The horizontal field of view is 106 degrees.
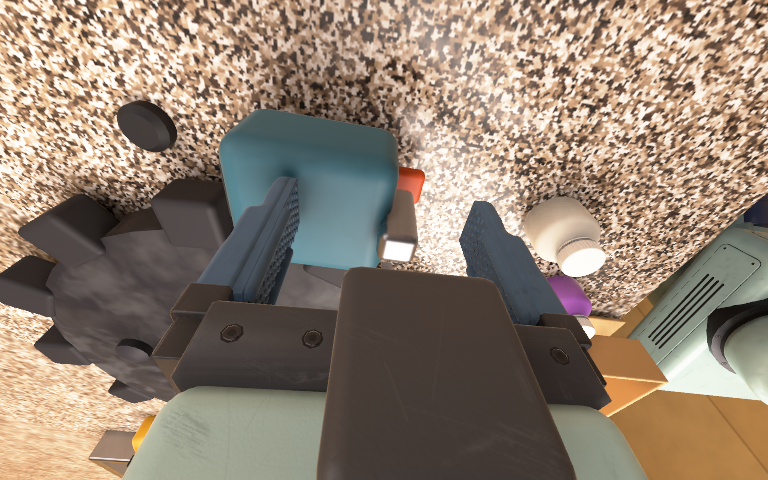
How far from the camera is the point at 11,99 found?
216 mm

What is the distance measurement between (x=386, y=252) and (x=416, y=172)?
0.077 m

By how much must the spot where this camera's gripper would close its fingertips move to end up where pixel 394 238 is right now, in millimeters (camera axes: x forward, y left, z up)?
(-3, -5, -15)

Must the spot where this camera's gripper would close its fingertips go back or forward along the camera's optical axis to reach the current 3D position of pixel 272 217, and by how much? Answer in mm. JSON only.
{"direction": "back", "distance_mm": 41}

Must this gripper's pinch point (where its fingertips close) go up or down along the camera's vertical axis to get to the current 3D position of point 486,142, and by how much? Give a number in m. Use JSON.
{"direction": "up", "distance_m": 0.061}

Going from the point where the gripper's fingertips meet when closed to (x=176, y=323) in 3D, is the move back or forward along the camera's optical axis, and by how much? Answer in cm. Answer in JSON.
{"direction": "back", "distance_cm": 8.2}

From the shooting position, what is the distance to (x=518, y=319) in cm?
9.8

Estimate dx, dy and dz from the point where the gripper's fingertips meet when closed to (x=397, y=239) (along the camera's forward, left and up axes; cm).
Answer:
(-0.3, -0.7, -1.5)

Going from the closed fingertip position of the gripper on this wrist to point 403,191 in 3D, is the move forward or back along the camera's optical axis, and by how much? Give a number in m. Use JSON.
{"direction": "forward", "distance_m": 0.033}

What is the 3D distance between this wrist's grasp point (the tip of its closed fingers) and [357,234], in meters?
0.024

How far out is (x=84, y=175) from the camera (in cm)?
25.5

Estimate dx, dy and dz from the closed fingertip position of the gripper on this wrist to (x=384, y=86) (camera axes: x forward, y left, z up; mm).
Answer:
(47, 0, 93)

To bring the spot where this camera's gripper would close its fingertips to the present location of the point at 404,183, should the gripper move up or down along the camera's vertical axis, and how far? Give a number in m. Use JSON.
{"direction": "up", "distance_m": 0.026}

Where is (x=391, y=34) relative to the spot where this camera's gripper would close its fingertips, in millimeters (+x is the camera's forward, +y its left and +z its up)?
(28, -4, 116)

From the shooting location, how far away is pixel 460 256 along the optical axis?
307mm

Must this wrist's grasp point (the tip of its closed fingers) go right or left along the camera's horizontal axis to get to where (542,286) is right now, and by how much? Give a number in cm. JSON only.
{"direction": "right", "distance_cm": 5.8}

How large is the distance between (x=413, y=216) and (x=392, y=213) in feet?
0.042

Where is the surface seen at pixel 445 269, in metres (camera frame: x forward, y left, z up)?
(0.320, -0.068, -0.032)

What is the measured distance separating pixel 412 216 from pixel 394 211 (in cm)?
1.1

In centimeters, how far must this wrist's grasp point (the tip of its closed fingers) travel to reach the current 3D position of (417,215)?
12.1
